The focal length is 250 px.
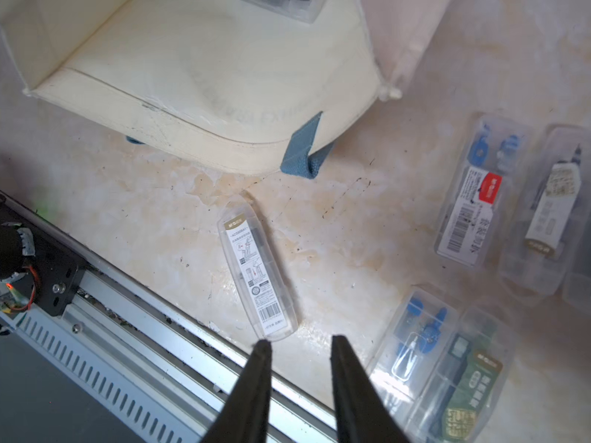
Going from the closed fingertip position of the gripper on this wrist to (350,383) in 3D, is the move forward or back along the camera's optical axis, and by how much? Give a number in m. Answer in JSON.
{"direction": "back", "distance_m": 0.021}

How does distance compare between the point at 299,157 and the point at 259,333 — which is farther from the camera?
the point at 259,333

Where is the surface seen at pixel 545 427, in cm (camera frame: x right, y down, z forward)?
(20.2, 15.6, 19.9)

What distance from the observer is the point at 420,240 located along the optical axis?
233 millimetres

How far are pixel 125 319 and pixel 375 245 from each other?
11.55 inches

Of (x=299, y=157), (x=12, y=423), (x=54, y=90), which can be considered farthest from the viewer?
(x=12, y=423)

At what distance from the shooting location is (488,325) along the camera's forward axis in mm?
214

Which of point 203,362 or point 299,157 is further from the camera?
point 203,362

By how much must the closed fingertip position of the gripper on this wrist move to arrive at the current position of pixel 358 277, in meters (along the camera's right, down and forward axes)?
(0.060, 0.001, 0.146)

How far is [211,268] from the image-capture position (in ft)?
0.908

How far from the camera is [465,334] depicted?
21.6 centimetres

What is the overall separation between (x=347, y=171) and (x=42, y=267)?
1.257 ft

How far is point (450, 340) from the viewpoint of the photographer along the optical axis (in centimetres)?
21.7

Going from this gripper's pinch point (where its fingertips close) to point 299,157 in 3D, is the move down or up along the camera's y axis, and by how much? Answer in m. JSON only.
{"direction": "up", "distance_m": 0.088}

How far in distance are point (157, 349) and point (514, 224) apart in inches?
14.74

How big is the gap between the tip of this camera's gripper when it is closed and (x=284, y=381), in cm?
18.0

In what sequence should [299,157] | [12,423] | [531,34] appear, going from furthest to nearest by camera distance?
[12,423] → [531,34] → [299,157]

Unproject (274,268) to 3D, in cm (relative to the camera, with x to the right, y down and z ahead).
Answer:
(-2.1, 4.6, 26.1)

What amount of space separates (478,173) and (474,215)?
35 millimetres

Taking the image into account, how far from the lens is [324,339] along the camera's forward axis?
0.243 m

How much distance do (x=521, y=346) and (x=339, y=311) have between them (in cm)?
15.2

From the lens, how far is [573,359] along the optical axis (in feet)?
0.653

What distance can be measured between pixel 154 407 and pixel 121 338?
0.080m

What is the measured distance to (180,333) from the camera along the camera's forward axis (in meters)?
0.278

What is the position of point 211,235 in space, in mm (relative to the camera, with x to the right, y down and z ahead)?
(-94, 15, 281)

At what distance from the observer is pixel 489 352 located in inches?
8.31

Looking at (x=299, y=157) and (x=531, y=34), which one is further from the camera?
(x=531, y=34)
